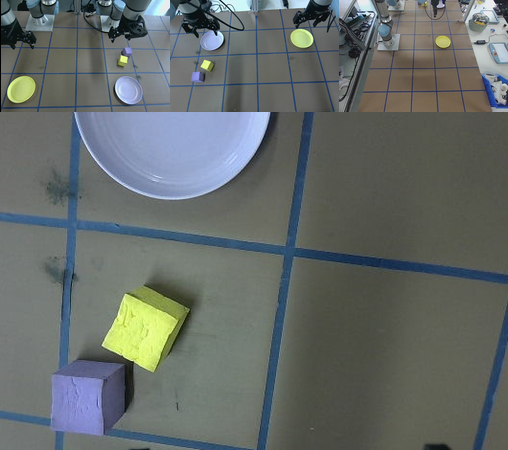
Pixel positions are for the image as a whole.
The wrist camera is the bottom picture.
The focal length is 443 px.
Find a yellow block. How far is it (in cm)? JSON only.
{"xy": [146, 328], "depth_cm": 44.0}
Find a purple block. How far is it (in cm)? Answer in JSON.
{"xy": [89, 397], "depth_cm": 45.6}
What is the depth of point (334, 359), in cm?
49.2
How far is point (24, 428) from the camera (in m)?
0.532
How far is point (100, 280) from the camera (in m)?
0.496
